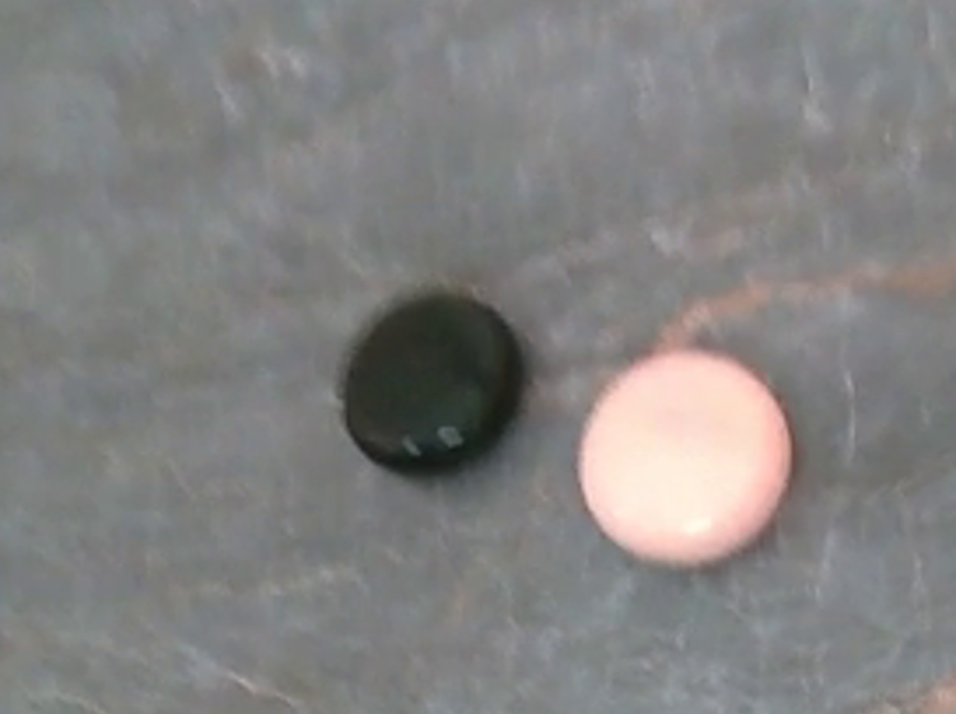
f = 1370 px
> Suppose the image is rotated so its right edge becomes the top edge. Would the black round disc at (435, 372) be above or below the pink disc at (684, 449)?
below
> Wedging a spacer between the black round disc at (435, 372) and the pink disc at (684, 449), should it be placed just right or left of the black round disc at (435, 372) in the image?
right
